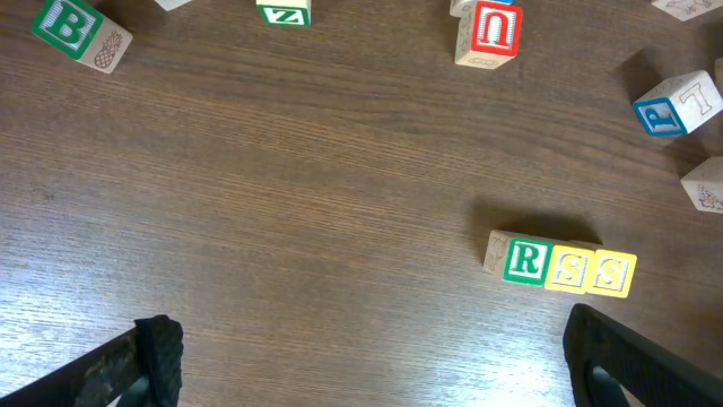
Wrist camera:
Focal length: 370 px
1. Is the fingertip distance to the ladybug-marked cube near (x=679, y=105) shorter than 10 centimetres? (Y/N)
N
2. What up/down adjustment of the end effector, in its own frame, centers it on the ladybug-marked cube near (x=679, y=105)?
2.5 centimetres up
